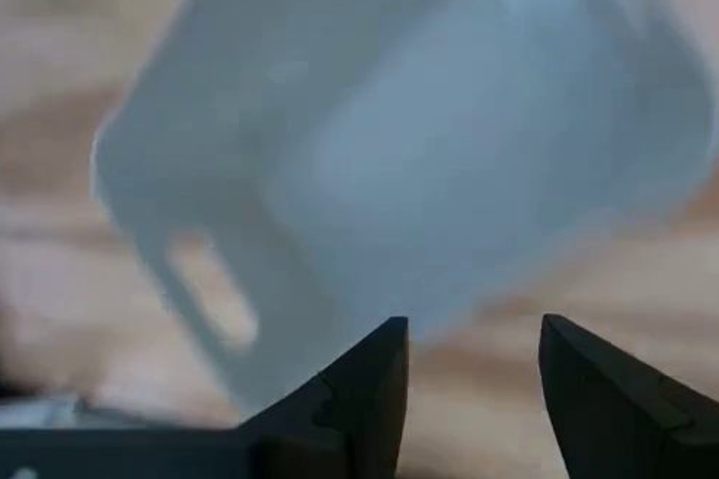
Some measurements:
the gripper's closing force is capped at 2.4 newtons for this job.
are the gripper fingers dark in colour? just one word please yes
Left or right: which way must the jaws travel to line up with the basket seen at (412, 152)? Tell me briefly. Confirmed: left.
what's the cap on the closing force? 2.4 newtons
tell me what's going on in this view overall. a pale blue-grey container with rounded corners and a slot in one end sits on a light brown, wood-like surface. two dark gripper fingers poke in from the bottom, and something greyish is partly visible at the lower left. the whole picture is pretty blurry.
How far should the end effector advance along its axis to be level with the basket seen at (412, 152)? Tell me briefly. About 134 mm along the axis.
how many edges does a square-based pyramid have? eight edges
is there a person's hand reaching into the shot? no, there isn't
